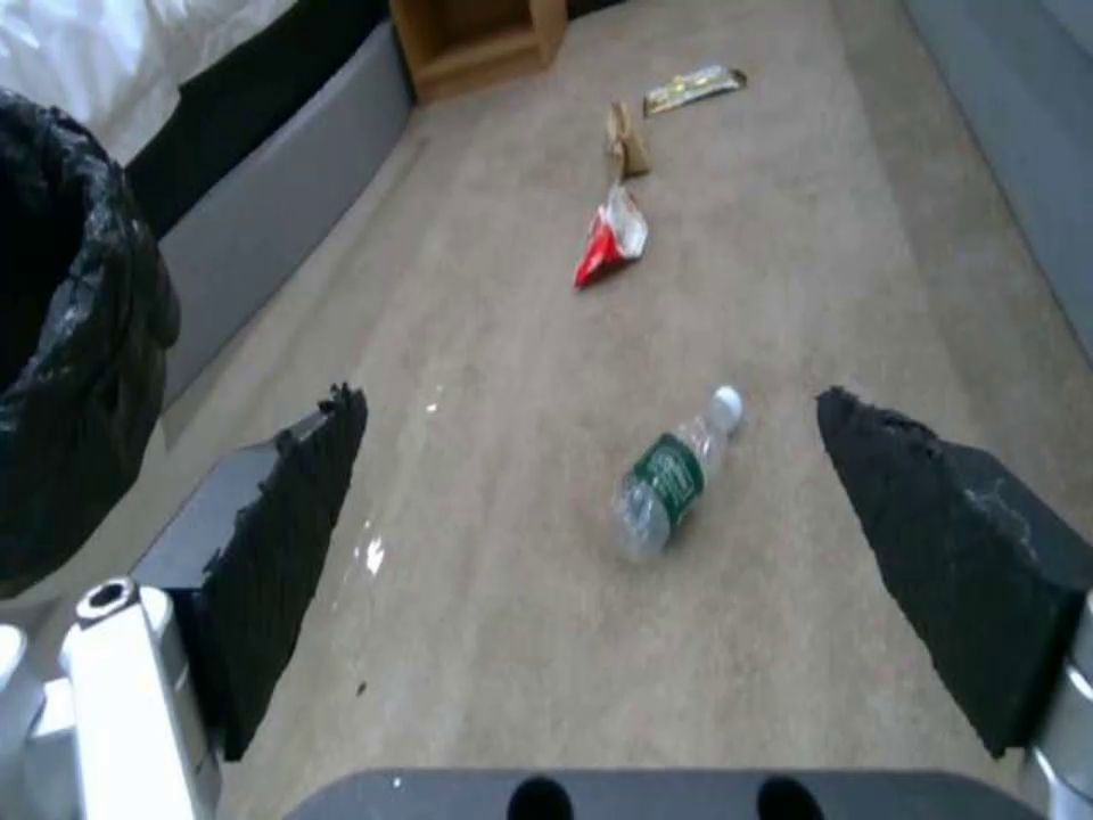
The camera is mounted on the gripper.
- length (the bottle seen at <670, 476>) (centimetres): 18
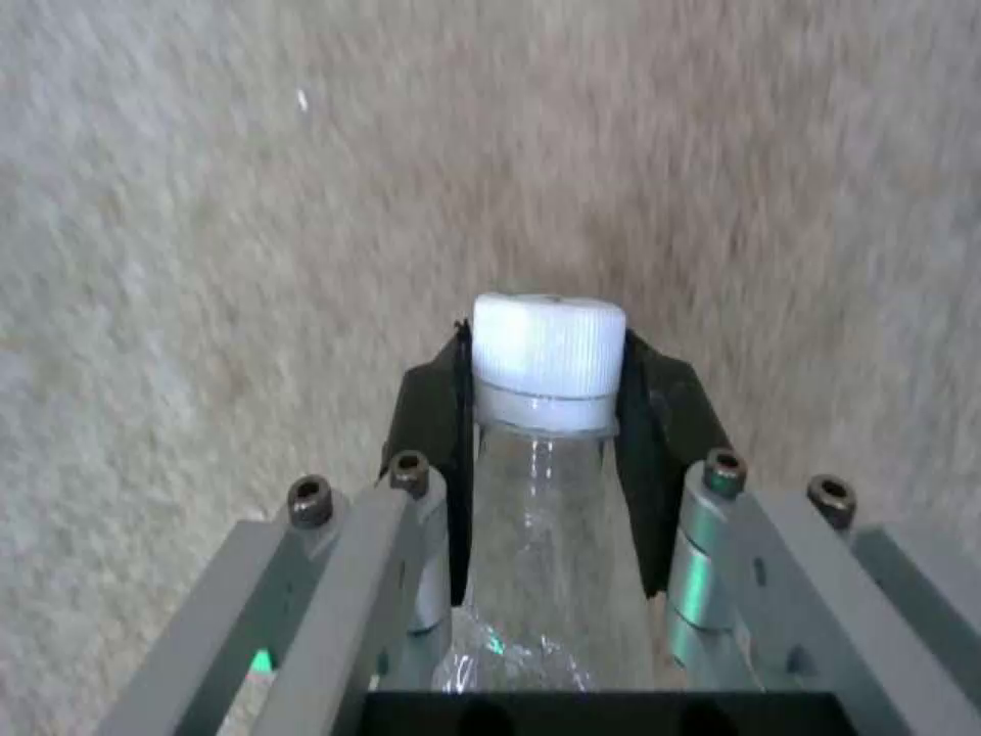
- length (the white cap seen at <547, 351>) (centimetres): 3
